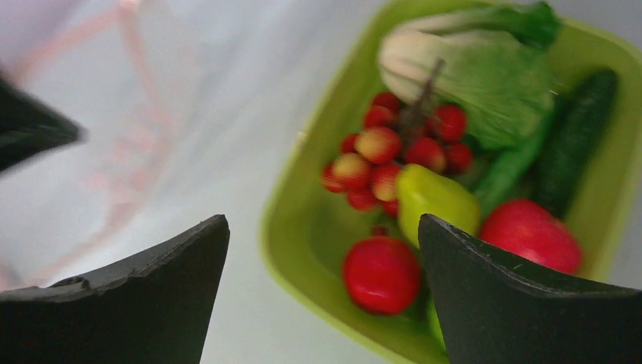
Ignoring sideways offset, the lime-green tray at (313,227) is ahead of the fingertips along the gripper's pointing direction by 0.118 meters.
